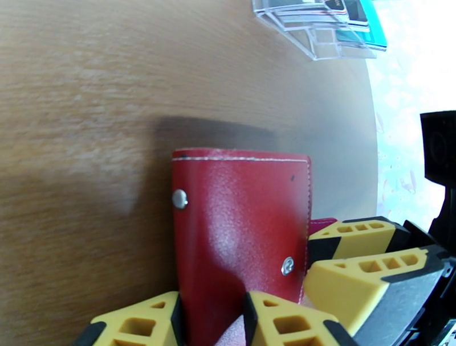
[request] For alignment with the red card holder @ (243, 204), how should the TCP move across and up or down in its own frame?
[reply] Right 0.7 cm, up 3.9 cm
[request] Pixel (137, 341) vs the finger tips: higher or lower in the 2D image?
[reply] Lower
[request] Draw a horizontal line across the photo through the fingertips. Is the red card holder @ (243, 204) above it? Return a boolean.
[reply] True
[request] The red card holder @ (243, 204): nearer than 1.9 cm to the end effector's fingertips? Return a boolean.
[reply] False
